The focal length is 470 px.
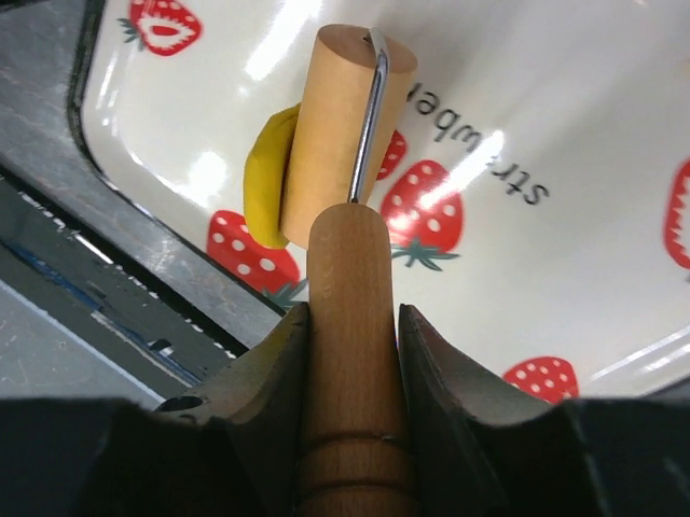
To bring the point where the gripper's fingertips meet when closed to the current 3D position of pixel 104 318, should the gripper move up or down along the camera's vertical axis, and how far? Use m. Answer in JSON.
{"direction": "down", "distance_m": 0.033}

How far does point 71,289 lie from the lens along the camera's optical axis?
39.1cm

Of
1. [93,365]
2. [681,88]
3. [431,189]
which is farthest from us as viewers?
[93,365]

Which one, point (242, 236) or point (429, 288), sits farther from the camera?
point (242, 236)

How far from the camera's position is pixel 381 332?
0.412ft

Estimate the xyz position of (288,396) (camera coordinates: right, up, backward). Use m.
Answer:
(-0.010, -0.024, -0.080)

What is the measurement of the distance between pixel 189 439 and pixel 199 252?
0.29 m

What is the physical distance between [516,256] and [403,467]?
6.77 inches

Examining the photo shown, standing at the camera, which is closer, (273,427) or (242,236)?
(273,427)

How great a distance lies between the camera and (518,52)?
19.4 cm

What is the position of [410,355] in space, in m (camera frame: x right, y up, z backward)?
(0.015, -0.022, -0.104)

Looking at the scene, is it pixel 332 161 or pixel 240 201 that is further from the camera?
pixel 240 201

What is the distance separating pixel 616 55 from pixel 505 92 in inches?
1.75

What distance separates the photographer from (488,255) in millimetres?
250

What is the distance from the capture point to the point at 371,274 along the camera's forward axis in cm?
14.0

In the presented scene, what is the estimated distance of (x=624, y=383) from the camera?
26.5 cm

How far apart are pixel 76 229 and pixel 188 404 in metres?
0.34

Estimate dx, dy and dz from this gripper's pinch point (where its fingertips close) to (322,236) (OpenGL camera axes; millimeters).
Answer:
(-12, 25, -6)

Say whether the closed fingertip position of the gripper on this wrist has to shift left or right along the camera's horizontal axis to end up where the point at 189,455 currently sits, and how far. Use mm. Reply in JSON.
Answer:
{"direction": "left", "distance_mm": 19}

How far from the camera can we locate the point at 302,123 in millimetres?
191

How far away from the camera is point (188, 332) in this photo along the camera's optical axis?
375 mm

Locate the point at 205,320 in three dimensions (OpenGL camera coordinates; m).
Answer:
(-0.107, -0.048, -0.364)

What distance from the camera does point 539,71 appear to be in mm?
195

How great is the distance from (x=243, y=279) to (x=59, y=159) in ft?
0.48

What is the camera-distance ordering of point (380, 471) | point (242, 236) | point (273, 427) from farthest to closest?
point (242, 236), point (380, 471), point (273, 427)

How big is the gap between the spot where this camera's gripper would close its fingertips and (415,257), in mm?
122

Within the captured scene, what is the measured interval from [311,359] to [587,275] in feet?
0.59
